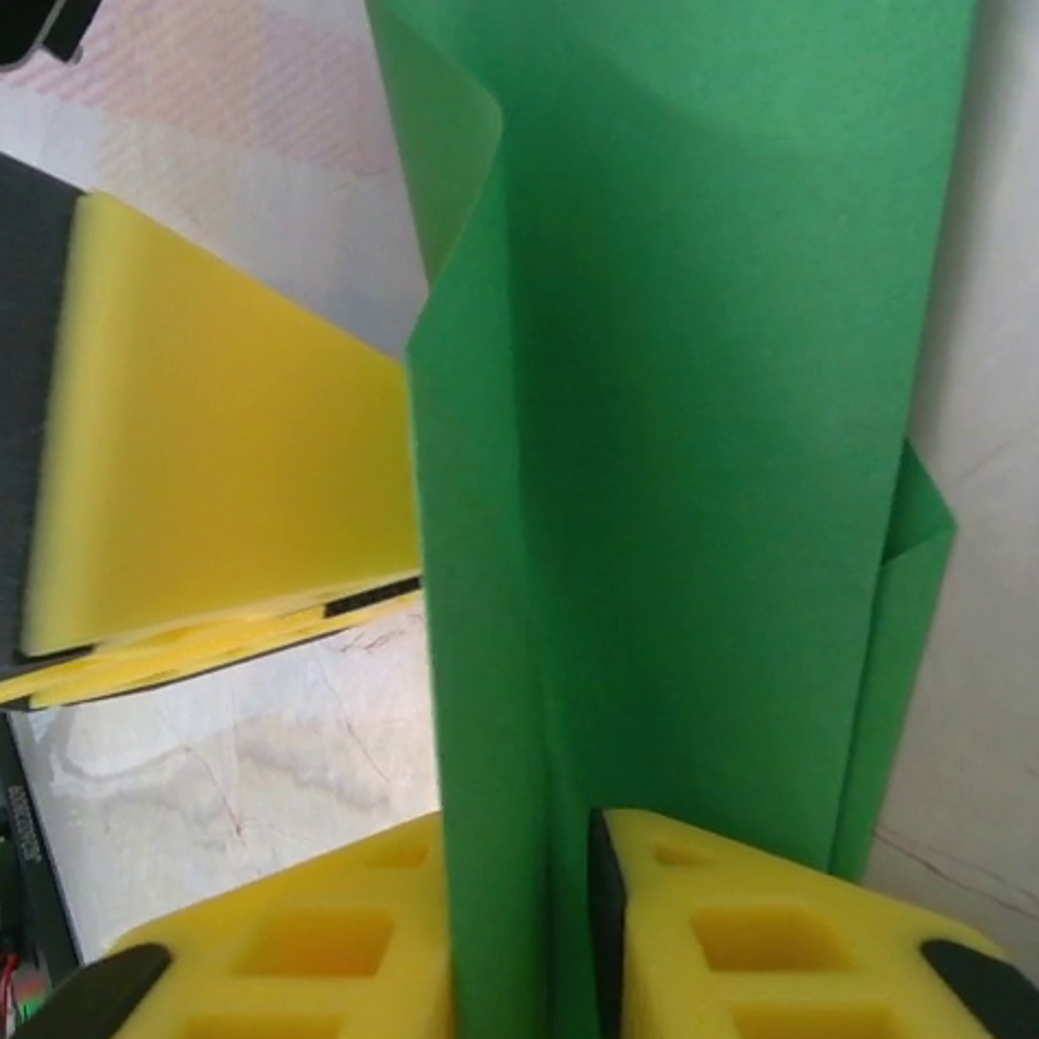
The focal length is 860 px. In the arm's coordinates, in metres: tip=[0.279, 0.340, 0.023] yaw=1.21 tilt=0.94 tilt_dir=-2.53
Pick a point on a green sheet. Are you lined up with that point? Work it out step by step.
Green sheet: at (676, 197)
Going straight down, the gripper lands at: (596, 834)
Offset right in the image ≈ 0.014 m
Offset up in the image ≈ 0.068 m
Image right, in the arm's axes = (cos(yaw), sin(yaw)) = (cos(1.21), sin(1.21)) = (0.353, 0.936)
Image up, in the arm's axes = (-sin(yaw), cos(yaw)) = (-0.936, 0.353)
Move = offset right × image right + offset up × image up = 0.014 × (0.353, 0.936) + 0.068 × (-0.936, 0.353) = (-0.059, 0.037) m
Target = tip + move = (0.279, 0.340) + (-0.059, 0.037) = (0.220, 0.377) m
Length of the move = √((-0.059)² + 0.037²) = 0.070 m
Lined up (within 0.02 m)? 0.070 ≥ 0.02, so no
